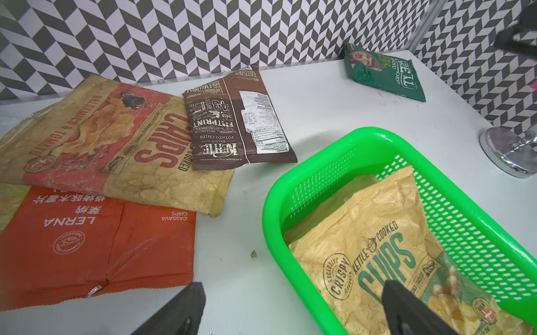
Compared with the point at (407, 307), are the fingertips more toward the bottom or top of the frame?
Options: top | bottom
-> top
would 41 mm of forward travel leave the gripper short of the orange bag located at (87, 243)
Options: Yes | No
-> Yes
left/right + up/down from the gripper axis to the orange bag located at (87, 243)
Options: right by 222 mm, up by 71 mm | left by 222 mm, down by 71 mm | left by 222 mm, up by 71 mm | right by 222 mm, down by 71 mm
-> left by 222 mm, down by 71 mm
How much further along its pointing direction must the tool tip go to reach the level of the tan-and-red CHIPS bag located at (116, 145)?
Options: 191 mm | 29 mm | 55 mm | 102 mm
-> 191 mm
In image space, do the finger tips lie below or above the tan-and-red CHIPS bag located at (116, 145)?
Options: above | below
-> below
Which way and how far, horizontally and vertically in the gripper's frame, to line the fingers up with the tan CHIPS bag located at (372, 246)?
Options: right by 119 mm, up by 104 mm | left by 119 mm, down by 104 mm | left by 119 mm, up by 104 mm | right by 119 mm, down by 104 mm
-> right by 119 mm, down by 104 mm
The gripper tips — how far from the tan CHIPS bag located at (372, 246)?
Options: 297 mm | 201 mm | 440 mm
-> 201 mm
